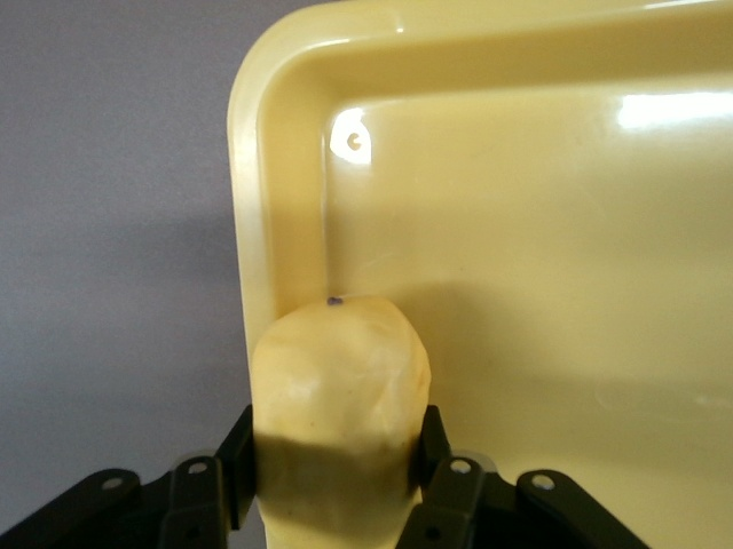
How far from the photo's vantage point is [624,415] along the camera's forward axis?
17.4 cm

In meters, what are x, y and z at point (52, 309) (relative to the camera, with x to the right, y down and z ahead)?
(-0.188, 0.018, 0.260)

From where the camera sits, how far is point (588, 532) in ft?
0.293

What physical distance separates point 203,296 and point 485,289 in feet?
0.450

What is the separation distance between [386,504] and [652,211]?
0.441 ft

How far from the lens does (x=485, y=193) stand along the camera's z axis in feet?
0.562

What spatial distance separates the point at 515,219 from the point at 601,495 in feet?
0.403

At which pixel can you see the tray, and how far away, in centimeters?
(515,286), 17.6 centimeters

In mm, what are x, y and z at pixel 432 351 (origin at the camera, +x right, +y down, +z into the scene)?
(27, 31, 193)

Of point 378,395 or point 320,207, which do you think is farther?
point 320,207

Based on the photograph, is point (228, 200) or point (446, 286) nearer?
point (446, 286)

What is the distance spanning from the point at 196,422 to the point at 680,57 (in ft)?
0.874

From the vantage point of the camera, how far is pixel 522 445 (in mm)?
190

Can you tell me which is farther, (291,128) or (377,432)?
(291,128)

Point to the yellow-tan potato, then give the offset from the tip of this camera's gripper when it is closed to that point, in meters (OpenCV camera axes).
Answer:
(340, 396), offset (0.002, -0.029, -0.037)

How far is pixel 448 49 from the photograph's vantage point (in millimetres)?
149

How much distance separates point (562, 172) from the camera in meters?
0.161

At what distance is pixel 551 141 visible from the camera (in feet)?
0.524

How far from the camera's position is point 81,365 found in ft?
0.862
